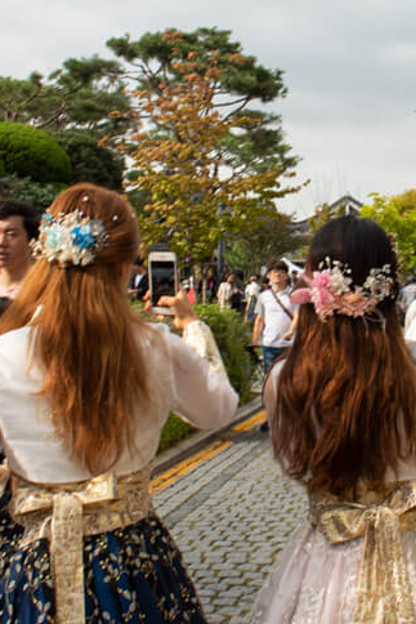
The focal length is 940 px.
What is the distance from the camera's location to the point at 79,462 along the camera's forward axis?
7.51 ft

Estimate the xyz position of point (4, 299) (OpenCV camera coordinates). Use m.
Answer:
(-0.81, -0.05, 3.84)

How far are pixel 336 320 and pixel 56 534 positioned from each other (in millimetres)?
841

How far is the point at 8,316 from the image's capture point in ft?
7.97

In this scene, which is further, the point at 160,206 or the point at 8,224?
the point at 160,206

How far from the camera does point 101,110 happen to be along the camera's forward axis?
36.6m

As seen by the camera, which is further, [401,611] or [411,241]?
[411,241]

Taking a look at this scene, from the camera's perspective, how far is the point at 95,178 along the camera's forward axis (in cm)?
3336

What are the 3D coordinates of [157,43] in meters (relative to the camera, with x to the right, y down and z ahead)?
(-1.91, -10.23, 35.56)

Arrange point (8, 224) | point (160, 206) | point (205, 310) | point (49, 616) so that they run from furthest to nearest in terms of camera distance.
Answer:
point (160, 206) > point (205, 310) > point (8, 224) > point (49, 616)

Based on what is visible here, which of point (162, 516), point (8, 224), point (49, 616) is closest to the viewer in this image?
point (49, 616)

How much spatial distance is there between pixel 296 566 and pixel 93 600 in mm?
535

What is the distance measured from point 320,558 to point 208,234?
78.7 feet

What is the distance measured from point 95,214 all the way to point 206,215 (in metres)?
23.7

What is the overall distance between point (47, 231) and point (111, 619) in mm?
938

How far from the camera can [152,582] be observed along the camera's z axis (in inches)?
93.1

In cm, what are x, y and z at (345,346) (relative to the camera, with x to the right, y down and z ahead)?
(34, 8, 232)

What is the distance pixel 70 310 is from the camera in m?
2.31

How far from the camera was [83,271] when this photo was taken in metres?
2.35

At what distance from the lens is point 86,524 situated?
7.57 ft

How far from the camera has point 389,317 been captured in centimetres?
236

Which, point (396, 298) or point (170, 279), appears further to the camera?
point (170, 279)

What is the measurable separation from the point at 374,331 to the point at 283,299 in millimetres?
7762
